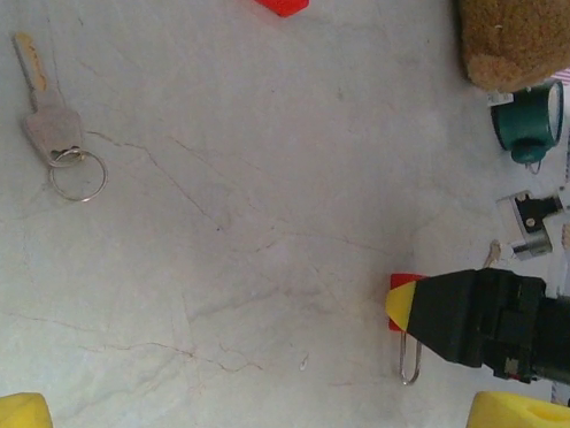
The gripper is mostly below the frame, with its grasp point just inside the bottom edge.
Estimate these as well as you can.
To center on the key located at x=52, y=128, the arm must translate left.
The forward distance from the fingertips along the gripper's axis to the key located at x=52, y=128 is 11.5 cm.
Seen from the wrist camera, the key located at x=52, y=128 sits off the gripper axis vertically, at 3.6 cm up.
